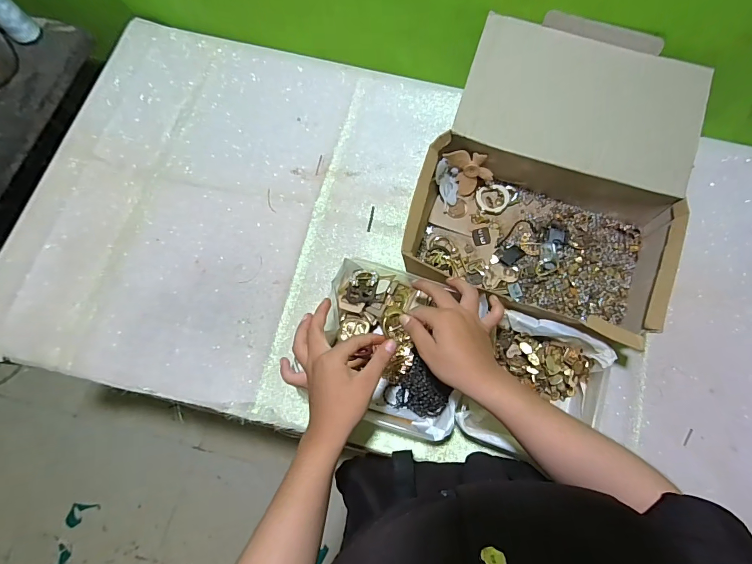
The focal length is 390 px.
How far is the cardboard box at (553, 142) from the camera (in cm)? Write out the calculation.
Endpoints: (598, 22), (525, 314)
Physical size ≈ 41.9 cm
Size in pixels = sqrt((598 - 525)^2 + (314 - 22)^2) = 301 px
Distance from the camera = focal length * physical size / size in pixels = 390 * 41.9 / 301 = 54.3 cm
